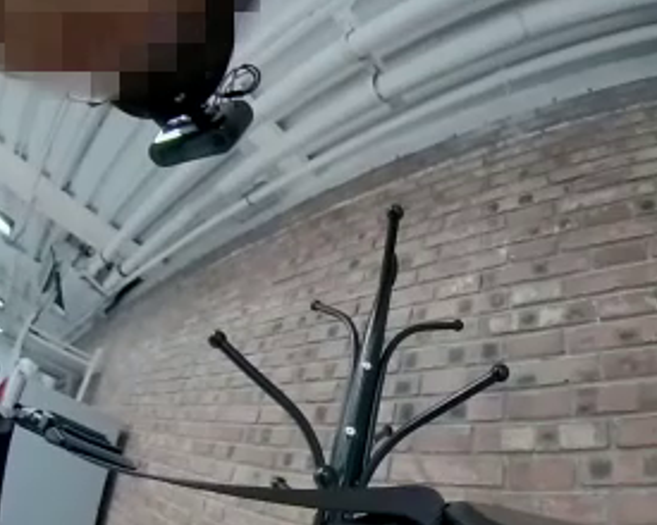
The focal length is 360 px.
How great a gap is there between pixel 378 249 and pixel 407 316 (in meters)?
0.31

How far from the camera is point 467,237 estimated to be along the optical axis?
87.4 centimetres

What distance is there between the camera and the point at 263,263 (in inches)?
63.11

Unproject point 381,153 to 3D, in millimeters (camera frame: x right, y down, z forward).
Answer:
(189, -422, 1385)

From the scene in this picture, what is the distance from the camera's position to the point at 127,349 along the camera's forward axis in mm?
2432

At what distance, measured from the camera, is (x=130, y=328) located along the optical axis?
8.817 ft

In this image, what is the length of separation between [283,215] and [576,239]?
1373 mm

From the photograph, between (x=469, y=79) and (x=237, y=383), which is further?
(x=237, y=383)

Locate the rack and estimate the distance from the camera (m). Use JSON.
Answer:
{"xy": [364, 387], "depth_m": 0.456}

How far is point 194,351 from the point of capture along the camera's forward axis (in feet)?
5.21

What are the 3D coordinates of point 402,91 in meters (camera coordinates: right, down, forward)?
(0.216, -0.564, 1.137)

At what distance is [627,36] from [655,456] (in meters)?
1.10

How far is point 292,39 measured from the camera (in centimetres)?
150.3

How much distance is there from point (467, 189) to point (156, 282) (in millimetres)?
2519

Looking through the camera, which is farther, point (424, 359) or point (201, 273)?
point (201, 273)

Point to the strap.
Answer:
(187, 483)

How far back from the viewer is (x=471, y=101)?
113.7cm

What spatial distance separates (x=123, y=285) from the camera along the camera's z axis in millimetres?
2925

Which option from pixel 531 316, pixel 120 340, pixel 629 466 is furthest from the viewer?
pixel 120 340
